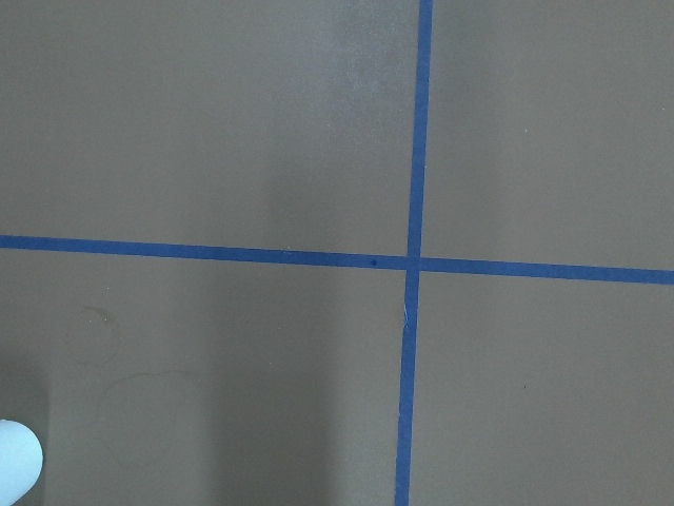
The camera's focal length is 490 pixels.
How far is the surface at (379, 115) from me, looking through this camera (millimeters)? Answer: It's about 370 millimeters away.
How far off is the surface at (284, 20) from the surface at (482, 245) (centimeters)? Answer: Close to 23 centimeters.
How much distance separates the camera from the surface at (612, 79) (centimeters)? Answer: 36 centimeters or so.
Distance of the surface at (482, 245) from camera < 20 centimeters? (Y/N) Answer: N
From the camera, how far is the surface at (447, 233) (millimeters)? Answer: Roughly 361 millimeters.
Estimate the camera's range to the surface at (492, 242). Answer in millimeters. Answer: About 359 millimeters from the camera.
